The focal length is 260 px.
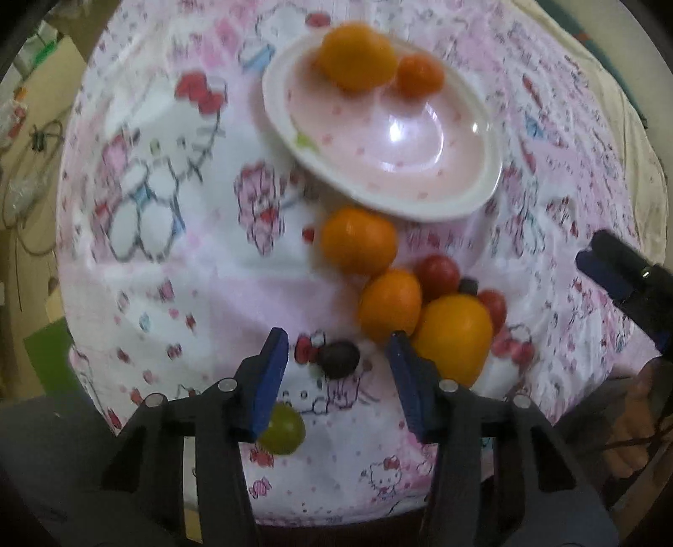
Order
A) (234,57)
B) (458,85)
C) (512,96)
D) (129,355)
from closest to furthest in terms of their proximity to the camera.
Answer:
(129,355), (234,57), (458,85), (512,96)

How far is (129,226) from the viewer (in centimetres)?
11.0

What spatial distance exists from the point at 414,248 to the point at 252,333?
118 mm

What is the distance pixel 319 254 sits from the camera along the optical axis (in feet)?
0.49

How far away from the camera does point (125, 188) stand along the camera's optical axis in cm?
10.9

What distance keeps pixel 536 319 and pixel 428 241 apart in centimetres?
13.1

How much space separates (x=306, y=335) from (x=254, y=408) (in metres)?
0.08

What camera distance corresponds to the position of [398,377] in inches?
3.73

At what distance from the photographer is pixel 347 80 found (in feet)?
0.50

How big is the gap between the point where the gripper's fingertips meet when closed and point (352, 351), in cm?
1.9

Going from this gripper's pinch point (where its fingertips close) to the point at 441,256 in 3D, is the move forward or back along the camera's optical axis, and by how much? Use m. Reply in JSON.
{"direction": "forward", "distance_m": 0.032}

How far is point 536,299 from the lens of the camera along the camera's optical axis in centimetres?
18.9

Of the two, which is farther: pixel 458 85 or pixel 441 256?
pixel 458 85

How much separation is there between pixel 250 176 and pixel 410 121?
141 millimetres

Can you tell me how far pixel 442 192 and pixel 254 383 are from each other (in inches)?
6.70

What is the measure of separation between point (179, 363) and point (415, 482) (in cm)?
17.3

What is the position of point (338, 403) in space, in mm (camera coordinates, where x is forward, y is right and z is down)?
(144, 0, 82)

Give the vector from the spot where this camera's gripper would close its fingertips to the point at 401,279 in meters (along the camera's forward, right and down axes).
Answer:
(0.006, 0.034, -0.030)

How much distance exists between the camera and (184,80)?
117 millimetres

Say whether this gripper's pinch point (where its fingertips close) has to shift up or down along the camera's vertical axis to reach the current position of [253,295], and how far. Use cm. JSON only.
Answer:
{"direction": "up", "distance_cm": 2.1}

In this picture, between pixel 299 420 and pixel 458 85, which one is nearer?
pixel 299 420

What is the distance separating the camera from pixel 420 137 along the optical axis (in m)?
0.19

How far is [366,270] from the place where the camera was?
13.6 cm

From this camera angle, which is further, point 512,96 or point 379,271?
point 512,96

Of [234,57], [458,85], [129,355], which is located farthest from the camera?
[458,85]

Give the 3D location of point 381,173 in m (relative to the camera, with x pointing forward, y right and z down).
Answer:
(0.172, 0.031, -0.068)

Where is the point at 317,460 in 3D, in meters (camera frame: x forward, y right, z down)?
(0.128, -0.012, 0.117)
